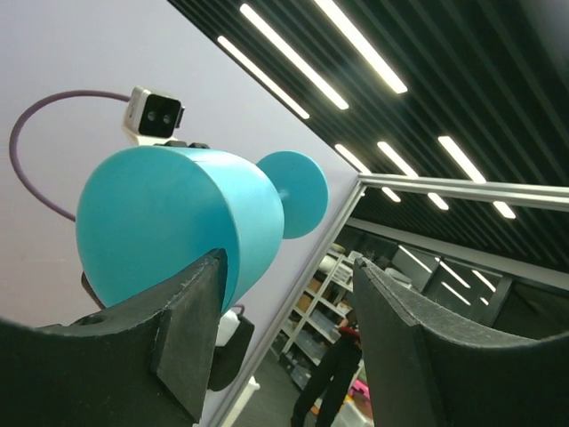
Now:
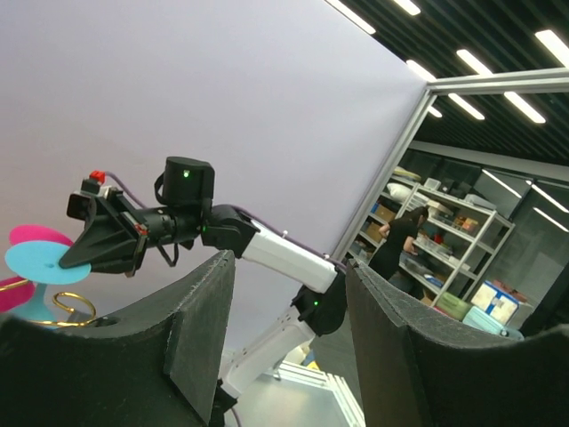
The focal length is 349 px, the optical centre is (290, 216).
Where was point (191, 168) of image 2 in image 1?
moved
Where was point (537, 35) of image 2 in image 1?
[439, 139]
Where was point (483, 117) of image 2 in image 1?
[399, 200]
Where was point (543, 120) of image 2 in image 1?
[447, 207]
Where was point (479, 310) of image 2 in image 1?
hidden
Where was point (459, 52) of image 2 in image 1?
[379, 144]
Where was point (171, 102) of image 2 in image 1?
hidden
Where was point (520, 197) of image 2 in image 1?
[431, 272]
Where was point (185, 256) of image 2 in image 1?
hidden
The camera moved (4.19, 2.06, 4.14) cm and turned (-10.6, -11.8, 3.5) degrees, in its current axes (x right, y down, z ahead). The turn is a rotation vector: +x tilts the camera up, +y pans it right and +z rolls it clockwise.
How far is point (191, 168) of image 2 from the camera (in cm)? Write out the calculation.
Same point in image 1: it moved, so can't triangulate
Depth ≈ 48.6 cm
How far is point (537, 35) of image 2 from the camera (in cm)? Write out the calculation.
Same point in image 1: (439, 139)
Lens distortion: small
Corrected for the turn = (439, 139) rotated by (10.6, 11.8, -3.5) degrees = (540, 39)
Shift in y = 39 - 35 = 4 px, too small to triangulate
Depth ≈ 224.6 cm
